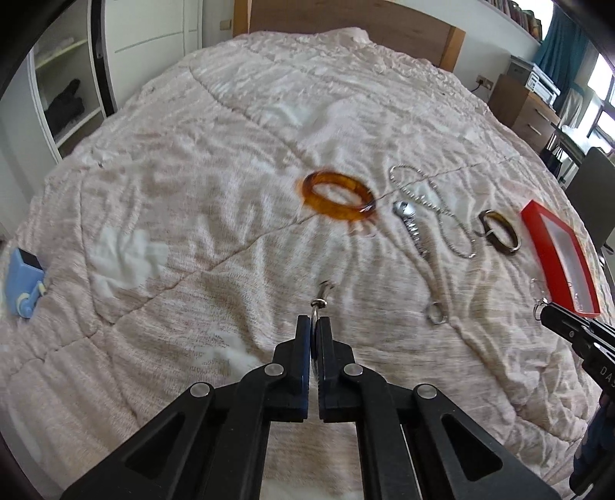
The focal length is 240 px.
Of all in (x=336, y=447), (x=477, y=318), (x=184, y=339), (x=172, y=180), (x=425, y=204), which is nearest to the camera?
(x=336, y=447)

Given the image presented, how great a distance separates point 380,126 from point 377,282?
11.51 inches

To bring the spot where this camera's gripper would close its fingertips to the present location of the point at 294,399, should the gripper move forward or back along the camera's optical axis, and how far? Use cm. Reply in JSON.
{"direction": "back", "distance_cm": 7.0}

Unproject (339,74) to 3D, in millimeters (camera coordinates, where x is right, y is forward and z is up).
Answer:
(82, 542, 560)

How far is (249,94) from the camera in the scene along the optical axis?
384mm

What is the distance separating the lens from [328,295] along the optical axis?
0.598ft

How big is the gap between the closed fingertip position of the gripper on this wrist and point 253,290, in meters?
0.059

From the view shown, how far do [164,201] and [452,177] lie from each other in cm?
37.4

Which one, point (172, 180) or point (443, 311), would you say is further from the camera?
point (172, 180)

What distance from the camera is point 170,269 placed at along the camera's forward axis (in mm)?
169

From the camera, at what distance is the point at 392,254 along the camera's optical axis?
0.201 m

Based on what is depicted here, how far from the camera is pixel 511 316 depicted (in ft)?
0.601

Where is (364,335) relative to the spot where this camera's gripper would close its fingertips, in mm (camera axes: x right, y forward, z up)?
(41, 43, -22)

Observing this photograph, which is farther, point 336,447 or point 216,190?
point 216,190

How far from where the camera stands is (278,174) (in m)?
0.236

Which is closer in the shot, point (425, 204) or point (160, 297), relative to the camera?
point (160, 297)

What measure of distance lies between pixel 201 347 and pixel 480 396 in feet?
0.780

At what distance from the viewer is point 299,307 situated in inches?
6.94

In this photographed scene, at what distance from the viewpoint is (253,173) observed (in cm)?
22.5

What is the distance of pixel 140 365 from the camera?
13.1cm

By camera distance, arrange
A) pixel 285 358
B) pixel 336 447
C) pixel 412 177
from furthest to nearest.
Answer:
pixel 412 177, pixel 336 447, pixel 285 358

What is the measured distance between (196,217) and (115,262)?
3.67 inches

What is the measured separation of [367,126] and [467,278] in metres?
0.278

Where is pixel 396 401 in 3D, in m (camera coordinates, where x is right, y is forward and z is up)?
(0.024, 0.057, -0.041)

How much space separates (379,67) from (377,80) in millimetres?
267

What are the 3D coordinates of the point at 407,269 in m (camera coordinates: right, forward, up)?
(0.084, 0.197, -0.007)

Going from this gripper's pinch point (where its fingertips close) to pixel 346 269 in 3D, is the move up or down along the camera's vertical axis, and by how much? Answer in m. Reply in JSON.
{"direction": "up", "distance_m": 0.028}
